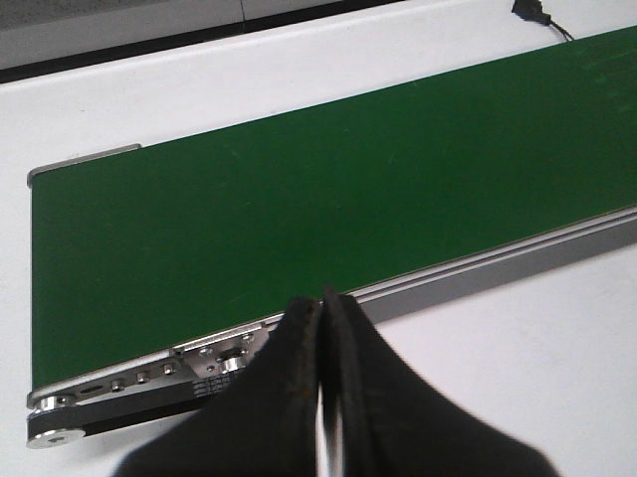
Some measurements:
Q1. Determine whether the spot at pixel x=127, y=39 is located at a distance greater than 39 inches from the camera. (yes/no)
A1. no

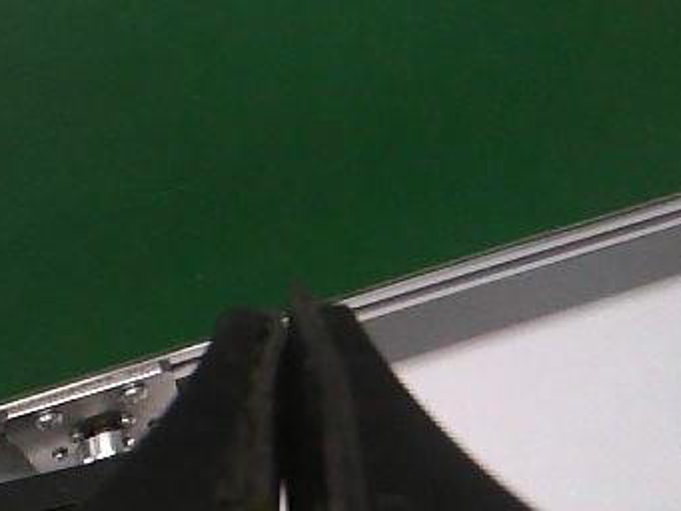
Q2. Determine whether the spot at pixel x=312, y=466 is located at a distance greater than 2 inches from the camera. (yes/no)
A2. yes

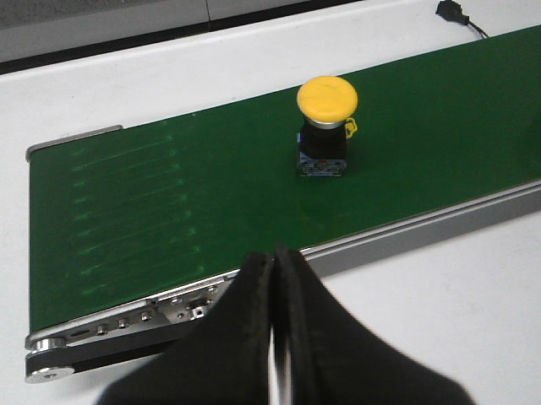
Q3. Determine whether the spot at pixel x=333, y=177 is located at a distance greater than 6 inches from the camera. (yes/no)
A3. yes

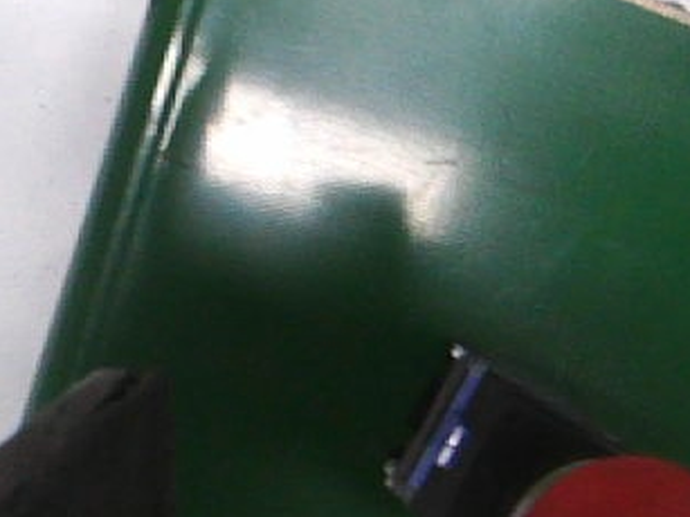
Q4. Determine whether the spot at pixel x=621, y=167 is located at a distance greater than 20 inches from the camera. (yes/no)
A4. no

